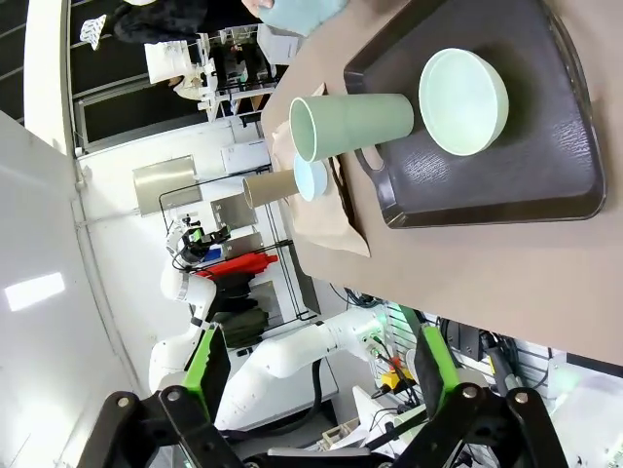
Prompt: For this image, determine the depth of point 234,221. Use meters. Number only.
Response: 4.15

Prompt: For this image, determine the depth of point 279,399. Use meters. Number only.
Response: 4.42

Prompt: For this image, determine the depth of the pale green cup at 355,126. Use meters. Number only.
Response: 0.43

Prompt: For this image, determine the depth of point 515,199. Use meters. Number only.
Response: 0.35

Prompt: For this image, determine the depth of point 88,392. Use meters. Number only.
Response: 2.82

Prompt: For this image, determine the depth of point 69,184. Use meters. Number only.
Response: 3.42

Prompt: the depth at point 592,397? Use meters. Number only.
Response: 0.38

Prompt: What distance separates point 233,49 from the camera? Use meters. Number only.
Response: 2.86

